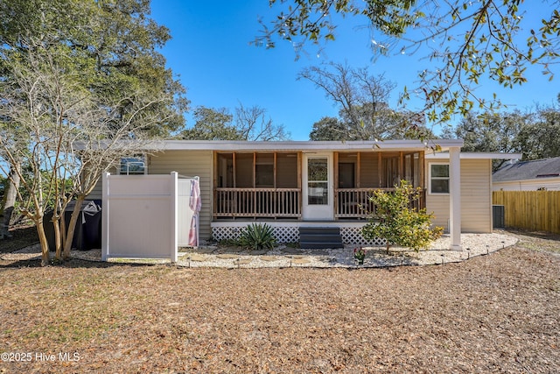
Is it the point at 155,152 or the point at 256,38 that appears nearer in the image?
the point at 256,38

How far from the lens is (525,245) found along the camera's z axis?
25.4 feet

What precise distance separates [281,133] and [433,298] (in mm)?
20576

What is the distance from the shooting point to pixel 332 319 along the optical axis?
335cm

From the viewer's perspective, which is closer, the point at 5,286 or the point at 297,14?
the point at 297,14

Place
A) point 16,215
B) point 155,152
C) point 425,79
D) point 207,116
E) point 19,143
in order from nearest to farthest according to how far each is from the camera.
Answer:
point 425,79
point 19,143
point 155,152
point 16,215
point 207,116

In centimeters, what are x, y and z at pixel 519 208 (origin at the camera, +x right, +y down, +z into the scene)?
(1044, 92, 1180)

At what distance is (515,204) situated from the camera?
12016mm

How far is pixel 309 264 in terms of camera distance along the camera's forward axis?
584cm

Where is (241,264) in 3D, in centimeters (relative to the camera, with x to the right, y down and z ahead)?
(-86, 169, 596)

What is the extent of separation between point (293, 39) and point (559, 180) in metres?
20.0

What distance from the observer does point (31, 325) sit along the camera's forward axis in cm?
315

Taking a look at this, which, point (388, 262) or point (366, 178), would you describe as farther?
point (366, 178)

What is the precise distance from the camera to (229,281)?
15.8 feet

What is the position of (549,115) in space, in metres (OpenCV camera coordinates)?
(21.73, -5.80, 21.86)

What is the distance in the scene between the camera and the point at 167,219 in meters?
5.88

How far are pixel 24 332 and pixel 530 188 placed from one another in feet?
78.6

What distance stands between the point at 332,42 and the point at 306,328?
327 cm

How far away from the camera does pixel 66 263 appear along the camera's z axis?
5695 mm

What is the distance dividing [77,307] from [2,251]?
17.6ft

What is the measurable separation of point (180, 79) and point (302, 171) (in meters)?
11.0

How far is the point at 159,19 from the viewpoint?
13867mm

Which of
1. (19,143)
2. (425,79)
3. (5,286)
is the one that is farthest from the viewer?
(19,143)
